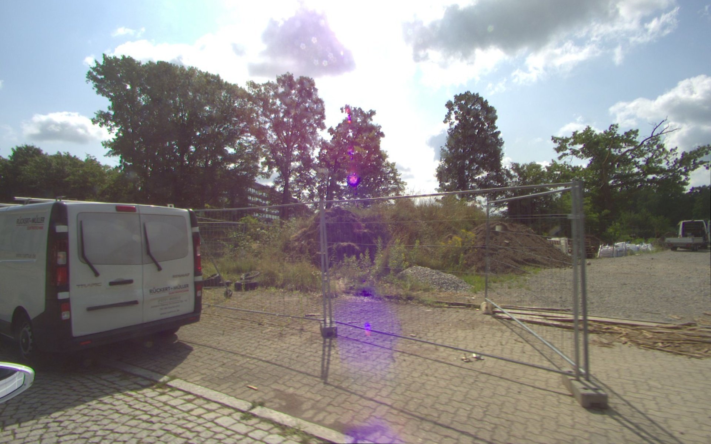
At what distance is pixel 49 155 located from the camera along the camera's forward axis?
2714 inches

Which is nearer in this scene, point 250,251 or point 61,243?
point 61,243

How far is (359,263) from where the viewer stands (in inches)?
399

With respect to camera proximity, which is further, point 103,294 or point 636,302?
point 636,302

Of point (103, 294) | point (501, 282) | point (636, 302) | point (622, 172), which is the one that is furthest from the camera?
point (622, 172)

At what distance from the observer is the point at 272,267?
408 inches

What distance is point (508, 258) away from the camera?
15071mm

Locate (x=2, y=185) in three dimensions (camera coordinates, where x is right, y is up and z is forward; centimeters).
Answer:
(-7325, 855, 7539)

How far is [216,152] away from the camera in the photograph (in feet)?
182

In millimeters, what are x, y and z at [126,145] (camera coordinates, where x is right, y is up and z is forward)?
(-35215, 12292, 55776)

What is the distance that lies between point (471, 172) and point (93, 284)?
5682 centimetres

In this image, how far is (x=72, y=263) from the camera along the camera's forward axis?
160 inches

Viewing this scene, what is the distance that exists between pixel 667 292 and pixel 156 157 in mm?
58892

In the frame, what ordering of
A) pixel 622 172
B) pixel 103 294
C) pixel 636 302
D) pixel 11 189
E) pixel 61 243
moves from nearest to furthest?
pixel 61 243 → pixel 103 294 → pixel 636 302 → pixel 622 172 → pixel 11 189

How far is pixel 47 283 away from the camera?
13.1 feet

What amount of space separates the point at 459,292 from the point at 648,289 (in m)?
5.10

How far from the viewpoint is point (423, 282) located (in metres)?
9.33

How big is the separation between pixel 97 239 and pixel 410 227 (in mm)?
10883

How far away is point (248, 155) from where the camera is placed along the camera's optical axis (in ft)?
214

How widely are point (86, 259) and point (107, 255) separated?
21 centimetres

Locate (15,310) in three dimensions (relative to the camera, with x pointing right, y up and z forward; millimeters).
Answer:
(-4147, -959, 4428)

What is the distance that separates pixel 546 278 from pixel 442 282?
5.14 metres
